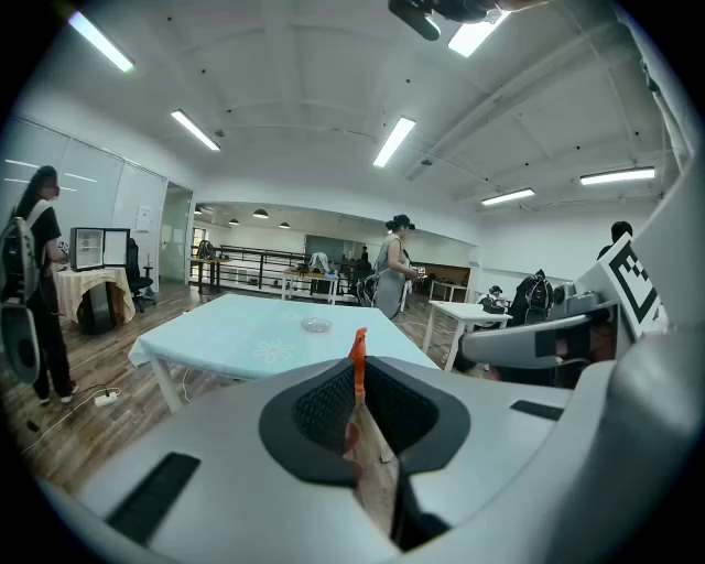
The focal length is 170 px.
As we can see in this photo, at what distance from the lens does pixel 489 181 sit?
3000 mm

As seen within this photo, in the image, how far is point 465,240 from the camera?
4.557m

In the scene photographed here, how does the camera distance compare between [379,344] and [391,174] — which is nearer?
[379,344]

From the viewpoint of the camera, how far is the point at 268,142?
2632 mm

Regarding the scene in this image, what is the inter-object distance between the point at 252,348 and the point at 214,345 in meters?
0.178

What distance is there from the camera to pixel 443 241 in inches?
215.50

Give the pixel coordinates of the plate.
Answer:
[316,324]

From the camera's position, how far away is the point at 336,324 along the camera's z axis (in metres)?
1.016

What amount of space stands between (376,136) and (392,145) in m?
0.856

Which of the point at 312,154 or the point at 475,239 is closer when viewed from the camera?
the point at 312,154

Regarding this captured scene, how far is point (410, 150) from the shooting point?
2742 mm

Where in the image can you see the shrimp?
[359, 359]

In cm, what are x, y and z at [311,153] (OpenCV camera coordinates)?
(-97.0, -284.1, 314.8)

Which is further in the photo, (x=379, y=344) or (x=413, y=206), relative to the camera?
(x=413, y=206)

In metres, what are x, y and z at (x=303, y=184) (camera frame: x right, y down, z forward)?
(-1.157, -2.173, 3.393)

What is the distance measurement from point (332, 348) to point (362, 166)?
4.203m

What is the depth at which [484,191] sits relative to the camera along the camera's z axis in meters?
3.414

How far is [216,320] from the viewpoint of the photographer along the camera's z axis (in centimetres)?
78.4

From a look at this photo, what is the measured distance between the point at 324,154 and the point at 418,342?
4.208m
